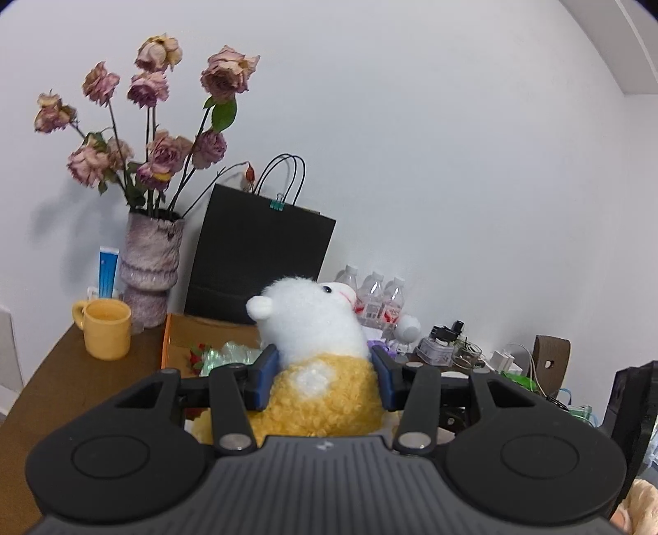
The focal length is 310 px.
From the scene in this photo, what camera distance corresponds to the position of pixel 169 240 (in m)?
0.54

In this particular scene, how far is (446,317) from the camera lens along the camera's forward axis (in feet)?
3.05

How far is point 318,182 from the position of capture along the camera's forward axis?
2.267 ft

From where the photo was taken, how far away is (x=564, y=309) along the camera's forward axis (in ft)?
3.73

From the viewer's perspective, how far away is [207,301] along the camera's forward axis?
0.58 meters

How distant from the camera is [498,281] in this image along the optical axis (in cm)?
94.4

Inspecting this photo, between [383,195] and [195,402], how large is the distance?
72.0 centimetres

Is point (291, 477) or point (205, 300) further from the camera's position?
point (205, 300)

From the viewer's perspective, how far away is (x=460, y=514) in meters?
0.04

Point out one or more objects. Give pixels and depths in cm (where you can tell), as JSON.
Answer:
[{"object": "orange cardboard box", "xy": [173, 333]}, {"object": "yellow mug", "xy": [107, 329], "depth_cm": 41.1}]

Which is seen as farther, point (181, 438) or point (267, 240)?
point (267, 240)

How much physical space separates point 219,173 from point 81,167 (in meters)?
0.32

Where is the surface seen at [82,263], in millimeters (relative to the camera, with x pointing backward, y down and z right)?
(-579, -32, -600)

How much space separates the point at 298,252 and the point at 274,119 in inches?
12.14

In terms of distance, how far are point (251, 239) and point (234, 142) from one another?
23.2cm

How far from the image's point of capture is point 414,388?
0.09m

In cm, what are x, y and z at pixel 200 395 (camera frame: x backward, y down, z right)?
(-9.5, 4.1, -4.4)

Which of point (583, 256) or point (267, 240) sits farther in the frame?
point (583, 256)
